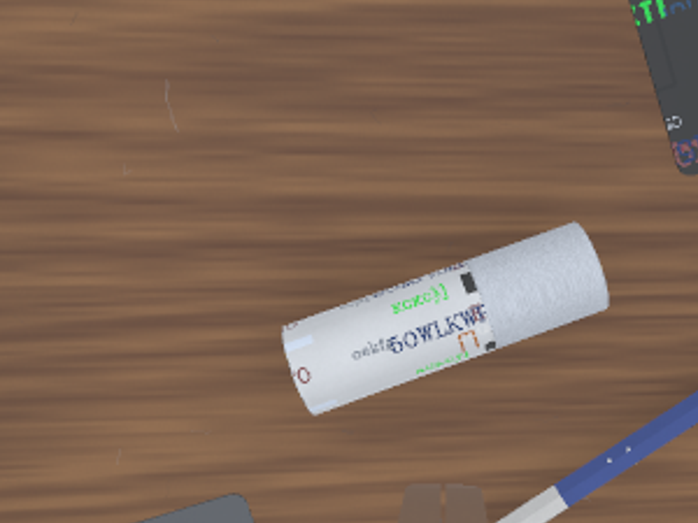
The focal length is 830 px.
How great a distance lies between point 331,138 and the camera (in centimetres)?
19.0

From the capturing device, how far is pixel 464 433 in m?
0.199

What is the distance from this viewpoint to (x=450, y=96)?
0.188m

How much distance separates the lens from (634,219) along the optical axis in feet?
0.627

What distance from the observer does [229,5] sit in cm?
18.7
